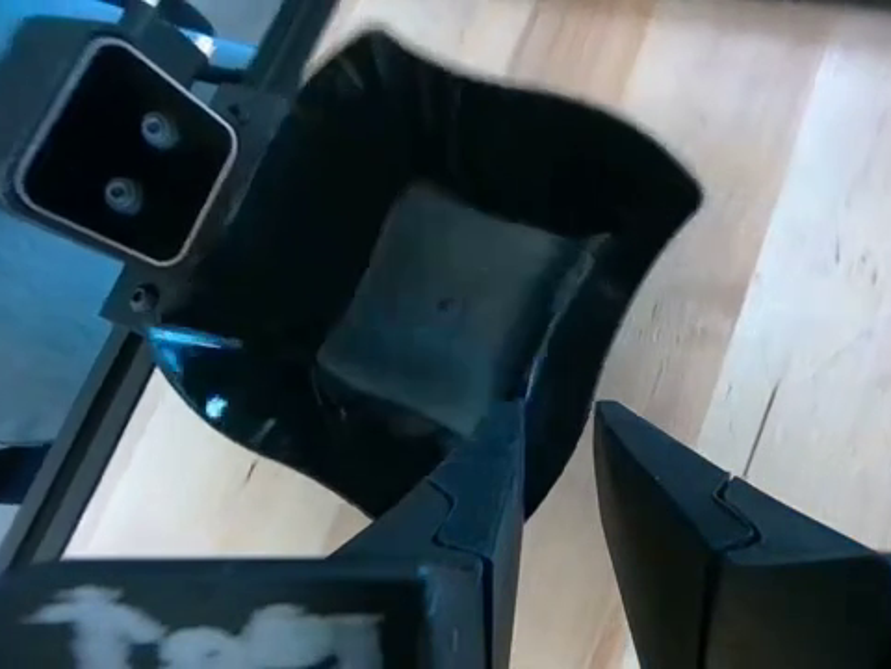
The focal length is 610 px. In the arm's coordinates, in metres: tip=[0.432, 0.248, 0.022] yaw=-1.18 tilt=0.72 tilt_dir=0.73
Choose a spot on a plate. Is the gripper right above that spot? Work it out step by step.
Plate: at (426, 316)
Spot straight below the gripper: (595, 448)
Offset right in the image ≈ -0.041 m
Offset up in the image ≈ 0.033 m
Image right, in the arm's axes = (cos(yaw), sin(yaw)) = (cos(-1.18), sin(-1.18)) = (0.381, -0.925)
Image up, in the arm's axes = (-sin(yaw), cos(yaw)) = (0.925, 0.381)
Move = offset right * image right + offset up * image up = -0.041 * (0.381, -0.925) + 0.033 * (0.925, 0.381) = (0.015, 0.050) m
New position = tip + move = (0.432, 0.248) + (0.015, 0.050) = (0.447, 0.298) m
Length of the move = sqrt(0.015^2 + 0.050^2) = 0.052 m
Lined up (within 0.02 m)? 0.052 >= 0.02, so no
